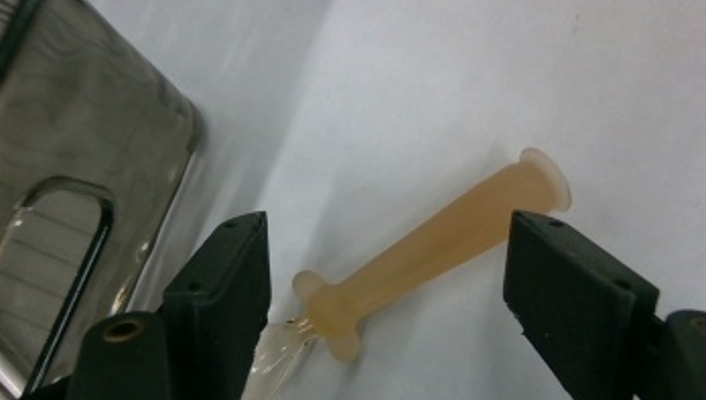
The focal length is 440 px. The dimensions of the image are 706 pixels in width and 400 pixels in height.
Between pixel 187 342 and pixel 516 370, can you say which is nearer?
pixel 187 342

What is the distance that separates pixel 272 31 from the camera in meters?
0.14

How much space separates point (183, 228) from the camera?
13.6 centimetres

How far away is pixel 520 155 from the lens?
13.7cm

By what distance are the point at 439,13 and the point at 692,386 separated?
0.12m

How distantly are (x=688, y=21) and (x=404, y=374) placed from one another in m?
0.14

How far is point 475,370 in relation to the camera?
0.13 m

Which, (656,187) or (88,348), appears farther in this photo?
(656,187)

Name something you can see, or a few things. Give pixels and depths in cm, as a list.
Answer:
- handle [433,258]: 12.3 cm

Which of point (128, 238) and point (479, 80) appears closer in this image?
point (128, 238)

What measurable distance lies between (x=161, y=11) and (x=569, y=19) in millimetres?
132

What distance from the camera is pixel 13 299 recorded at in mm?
125

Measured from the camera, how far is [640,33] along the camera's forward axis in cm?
14.0

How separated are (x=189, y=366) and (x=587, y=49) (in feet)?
0.47

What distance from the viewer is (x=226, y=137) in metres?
0.14

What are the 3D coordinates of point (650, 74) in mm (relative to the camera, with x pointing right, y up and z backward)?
(94, 40, -139)

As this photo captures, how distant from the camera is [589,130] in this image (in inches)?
5.40

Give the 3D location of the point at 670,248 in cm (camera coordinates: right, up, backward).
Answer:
(9.7, -1.5, -13.2)
